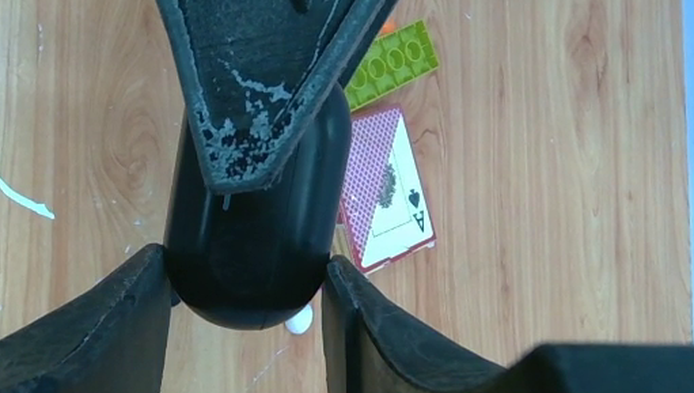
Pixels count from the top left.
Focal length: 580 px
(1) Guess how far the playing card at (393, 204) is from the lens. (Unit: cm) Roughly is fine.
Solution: 36
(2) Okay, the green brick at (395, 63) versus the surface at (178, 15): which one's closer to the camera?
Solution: surface at (178, 15)
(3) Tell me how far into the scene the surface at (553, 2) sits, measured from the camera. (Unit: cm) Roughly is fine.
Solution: 49
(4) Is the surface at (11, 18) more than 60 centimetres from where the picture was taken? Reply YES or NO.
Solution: NO
